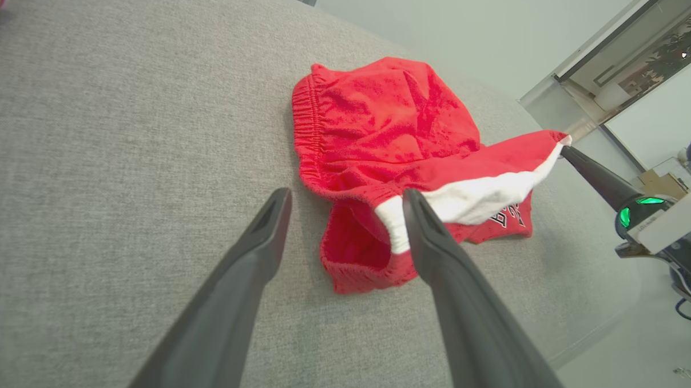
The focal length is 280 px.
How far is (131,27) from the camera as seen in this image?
0.184m

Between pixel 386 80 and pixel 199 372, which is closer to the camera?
pixel 199 372

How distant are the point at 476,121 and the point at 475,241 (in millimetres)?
217

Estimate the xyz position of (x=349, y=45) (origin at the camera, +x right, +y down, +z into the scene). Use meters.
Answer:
(0.006, -0.182, 0.334)

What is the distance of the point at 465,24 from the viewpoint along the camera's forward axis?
31.76 inches

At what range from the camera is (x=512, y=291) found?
0.826 feet

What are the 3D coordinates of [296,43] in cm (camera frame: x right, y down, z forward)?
(-5.0, -15.2, 27.4)

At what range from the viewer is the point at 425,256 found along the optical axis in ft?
0.273

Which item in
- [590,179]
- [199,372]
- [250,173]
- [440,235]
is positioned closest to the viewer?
[199,372]

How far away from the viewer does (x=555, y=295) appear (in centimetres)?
28.6

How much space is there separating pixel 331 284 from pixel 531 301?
8.10 inches

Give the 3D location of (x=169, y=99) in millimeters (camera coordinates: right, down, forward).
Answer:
(-111, -60, 169)

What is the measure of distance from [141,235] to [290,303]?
0.267 ft

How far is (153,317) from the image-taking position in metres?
0.120

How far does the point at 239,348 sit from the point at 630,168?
4.287 m

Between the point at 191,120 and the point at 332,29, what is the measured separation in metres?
0.249

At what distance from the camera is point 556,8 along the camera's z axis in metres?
0.823

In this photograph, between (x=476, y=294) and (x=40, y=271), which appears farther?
(x=40, y=271)

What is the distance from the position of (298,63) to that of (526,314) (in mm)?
305

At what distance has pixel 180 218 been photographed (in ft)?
0.464

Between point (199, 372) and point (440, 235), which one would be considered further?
point (440, 235)

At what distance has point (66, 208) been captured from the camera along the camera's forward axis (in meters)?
0.119

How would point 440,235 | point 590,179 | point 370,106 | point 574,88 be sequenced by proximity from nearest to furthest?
point 440,235 → point 370,106 → point 590,179 → point 574,88
